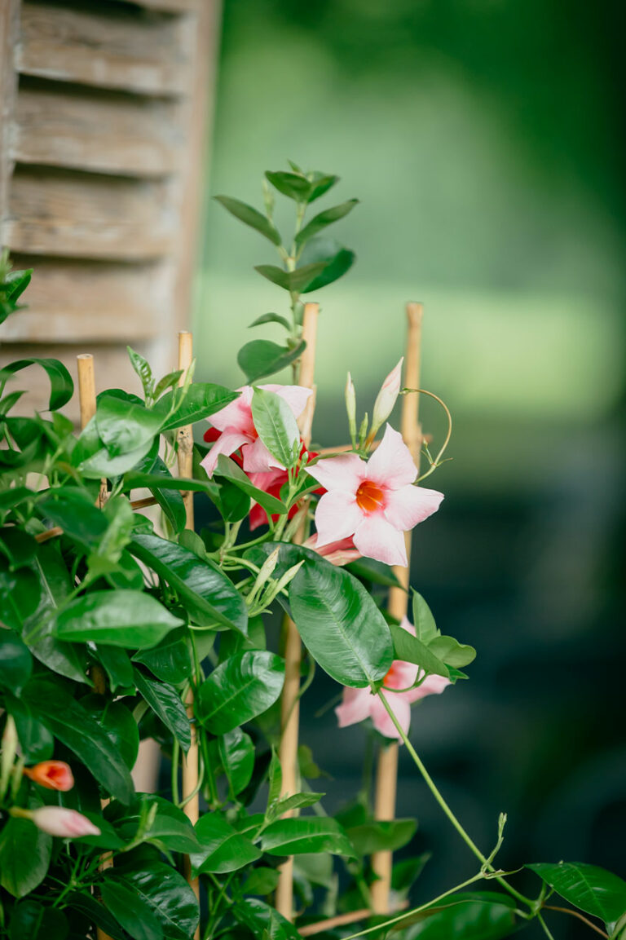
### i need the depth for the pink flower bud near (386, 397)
650 millimetres

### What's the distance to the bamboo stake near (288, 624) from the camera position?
731 millimetres

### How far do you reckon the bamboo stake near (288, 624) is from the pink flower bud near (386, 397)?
165 millimetres

